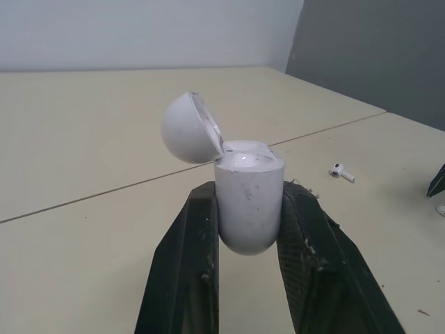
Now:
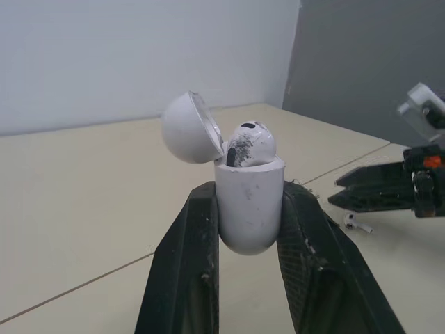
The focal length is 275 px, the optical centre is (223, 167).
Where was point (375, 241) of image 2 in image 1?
[356, 188]
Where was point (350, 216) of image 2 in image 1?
[336, 165]
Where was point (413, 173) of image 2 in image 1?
moved
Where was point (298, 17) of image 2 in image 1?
out of view
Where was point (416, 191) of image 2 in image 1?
moved
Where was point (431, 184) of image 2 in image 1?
moved
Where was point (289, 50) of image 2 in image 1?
[297, 12]
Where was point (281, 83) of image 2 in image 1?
[285, 47]
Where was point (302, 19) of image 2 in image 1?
out of view
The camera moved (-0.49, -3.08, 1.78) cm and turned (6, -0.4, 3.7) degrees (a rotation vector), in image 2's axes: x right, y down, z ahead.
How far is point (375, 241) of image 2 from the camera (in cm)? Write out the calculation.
Same point in image 1: (356, 188)
Lens distortion: small
Without the rotation = (356, 188) rotated by (-6, 0.4, -3.7) degrees = (362, 209)
Shift in y = 209 − 241 = -32 px
Pixels from centre = 209 − 167 = 42 px
Depth = (focal length × move down − pixels from centre × move ahead) ÷ shift = (275 × (-3.08) − 42 × 1.78) ÷ (-32) = (-847 − 74.76) ÷ (-32) = -921.76 ÷ (-32) = 28.8 cm
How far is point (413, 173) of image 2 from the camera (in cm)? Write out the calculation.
Same point in image 1: it moved, so can't triangulate
Estimated depth ≈ 23.2 cm
